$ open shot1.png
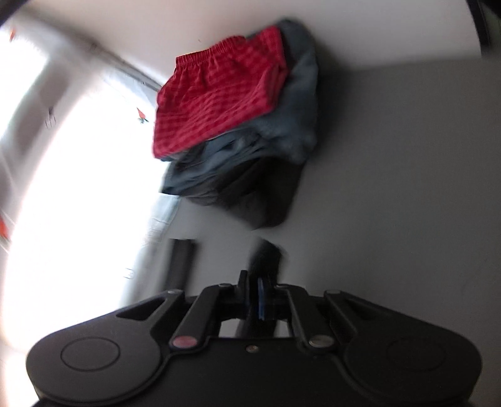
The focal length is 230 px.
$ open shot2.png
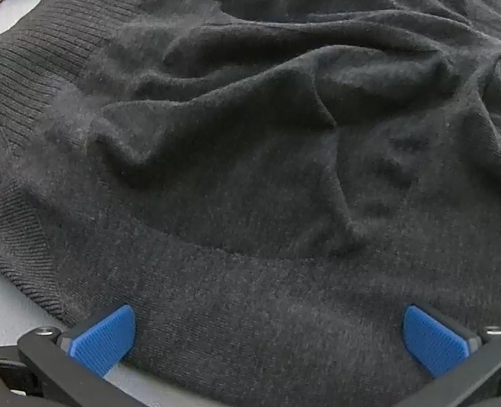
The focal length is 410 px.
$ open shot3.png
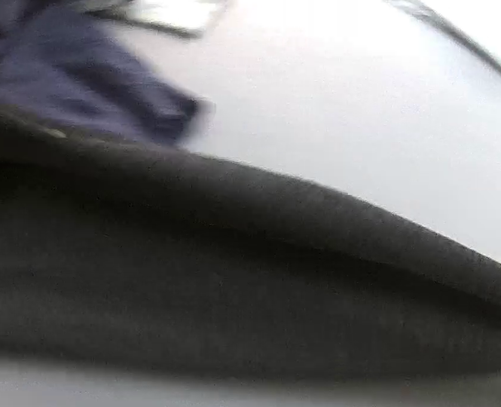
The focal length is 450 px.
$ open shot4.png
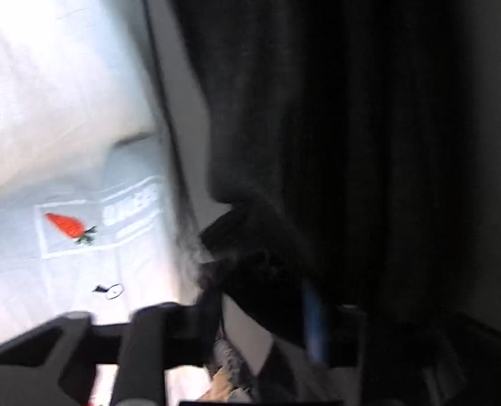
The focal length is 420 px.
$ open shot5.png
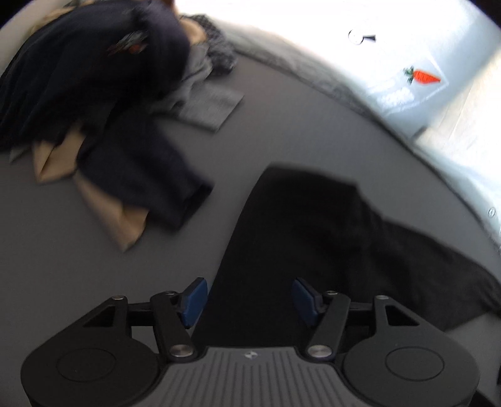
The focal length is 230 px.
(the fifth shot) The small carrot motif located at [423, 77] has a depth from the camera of 26.6 cm.
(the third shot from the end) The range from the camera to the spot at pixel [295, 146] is 31.2 cm.
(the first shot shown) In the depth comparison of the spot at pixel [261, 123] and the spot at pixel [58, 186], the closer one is the spot at pixel [261, 123].
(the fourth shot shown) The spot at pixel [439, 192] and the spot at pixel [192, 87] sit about 25.6 cm from each other.
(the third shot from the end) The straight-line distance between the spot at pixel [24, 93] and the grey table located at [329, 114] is 21.9 cm.
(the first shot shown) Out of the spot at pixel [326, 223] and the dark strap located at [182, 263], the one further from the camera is the dark strap located at [182, 263].
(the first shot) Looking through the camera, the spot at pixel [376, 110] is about 25.6 cm away.
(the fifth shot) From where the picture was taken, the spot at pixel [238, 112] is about 30.9 cm away.
